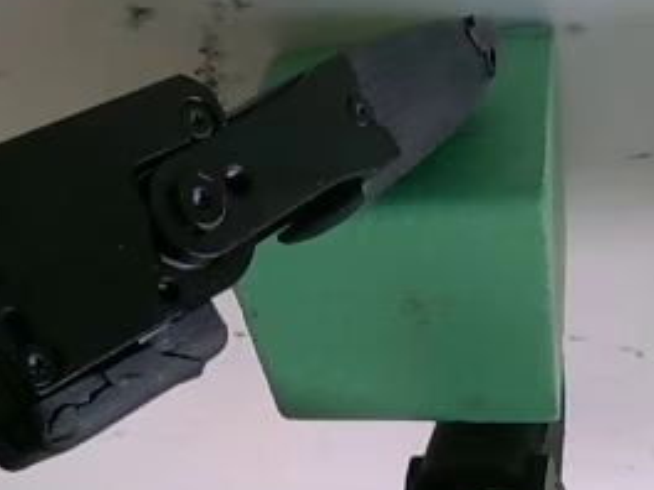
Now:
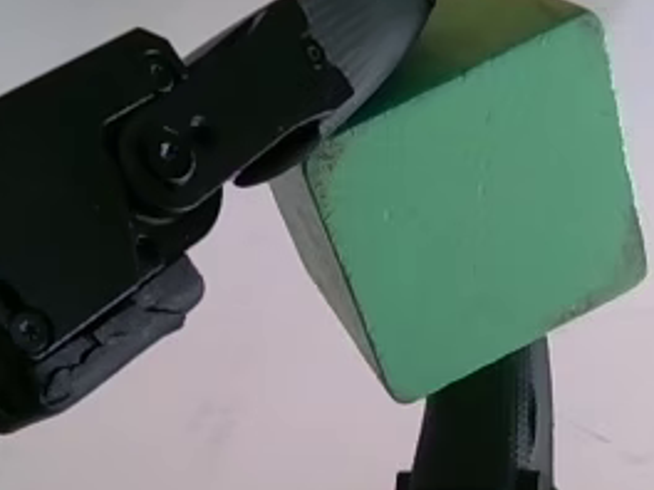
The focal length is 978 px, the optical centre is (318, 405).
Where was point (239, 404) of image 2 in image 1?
out of view
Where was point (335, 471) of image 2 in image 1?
out of view
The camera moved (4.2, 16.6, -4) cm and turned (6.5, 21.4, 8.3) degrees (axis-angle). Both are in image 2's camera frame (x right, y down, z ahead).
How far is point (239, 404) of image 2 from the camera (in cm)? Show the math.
Same point in image 1: out of view, so can't triangulate
Depth by eye: about 50.5 cm
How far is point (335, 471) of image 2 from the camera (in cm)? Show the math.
Same point in image 1: out of view, so can't triangulate
Depth by eye: about 57.2 cm
